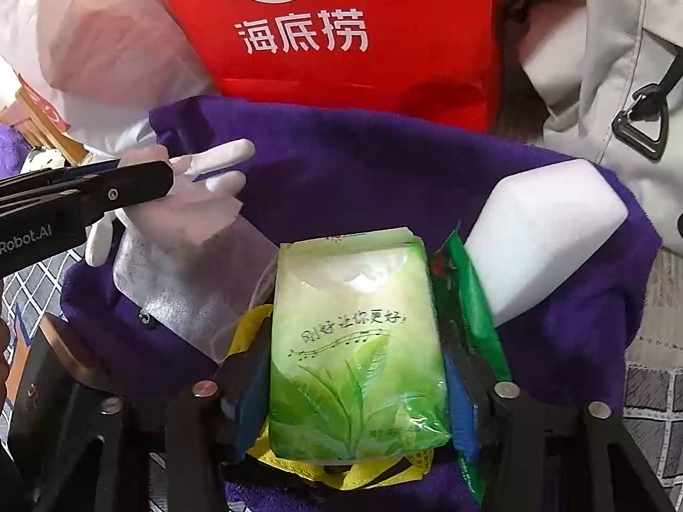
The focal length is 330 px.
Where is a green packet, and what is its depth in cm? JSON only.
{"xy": [356, 387], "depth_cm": 8.8}
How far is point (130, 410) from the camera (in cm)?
6.1
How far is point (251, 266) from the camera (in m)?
0.174
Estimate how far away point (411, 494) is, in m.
0.113
